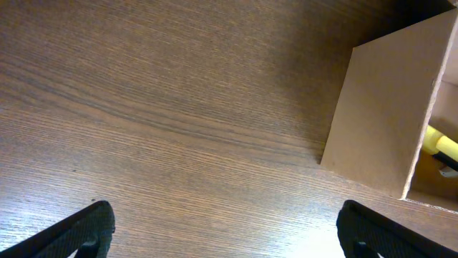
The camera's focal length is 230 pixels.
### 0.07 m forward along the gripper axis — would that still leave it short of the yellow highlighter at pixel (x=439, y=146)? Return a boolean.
True

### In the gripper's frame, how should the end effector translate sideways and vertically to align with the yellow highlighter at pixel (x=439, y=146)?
Right: 23.0 cm, down: 5.5 cm.

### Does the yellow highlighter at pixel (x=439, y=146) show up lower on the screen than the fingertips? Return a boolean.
False.

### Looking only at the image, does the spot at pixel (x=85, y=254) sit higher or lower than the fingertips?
Lower.

